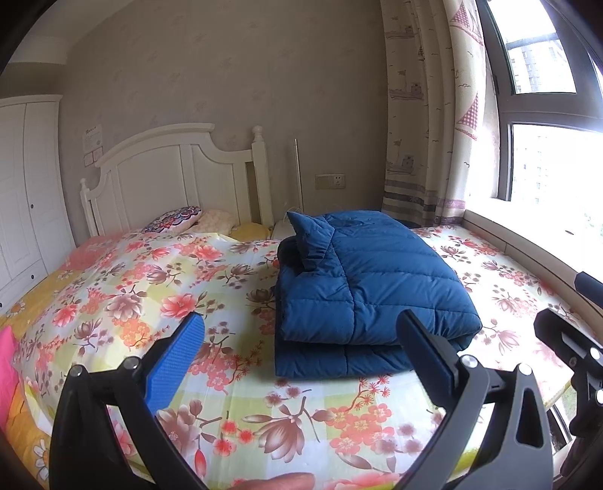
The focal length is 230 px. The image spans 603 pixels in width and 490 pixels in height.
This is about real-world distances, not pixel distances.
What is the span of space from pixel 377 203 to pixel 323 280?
1.258 m

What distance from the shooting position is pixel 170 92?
1.067 meters

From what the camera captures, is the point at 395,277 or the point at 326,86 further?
the point at 326,86

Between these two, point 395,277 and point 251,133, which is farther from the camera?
point 251,133

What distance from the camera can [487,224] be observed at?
1.786 ft

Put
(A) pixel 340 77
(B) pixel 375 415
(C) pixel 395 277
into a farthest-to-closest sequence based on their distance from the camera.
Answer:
(A) pixel 340 77
(C) pixel 395 277
(B) pixel 375 415

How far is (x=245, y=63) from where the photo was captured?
103.0cm

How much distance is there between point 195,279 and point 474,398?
0.534 metres

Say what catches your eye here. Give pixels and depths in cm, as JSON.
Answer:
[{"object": "blue puffer jacket", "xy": [362, 290], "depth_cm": 23.0}, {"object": "bed", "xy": [158, 301], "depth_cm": 39.3}]

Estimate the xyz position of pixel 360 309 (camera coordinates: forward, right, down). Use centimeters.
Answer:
(21.4, 5.7, 5.8)

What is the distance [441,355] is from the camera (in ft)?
0.221

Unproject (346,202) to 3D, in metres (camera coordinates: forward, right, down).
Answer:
(1.373, 0.275, -0.278)

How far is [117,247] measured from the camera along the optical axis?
1.855ft

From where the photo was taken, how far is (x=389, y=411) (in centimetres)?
18.7

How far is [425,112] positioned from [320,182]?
2.369 feet

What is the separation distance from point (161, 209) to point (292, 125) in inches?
38.69

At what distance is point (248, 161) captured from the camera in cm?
123.3

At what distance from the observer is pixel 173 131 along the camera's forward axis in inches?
44.55
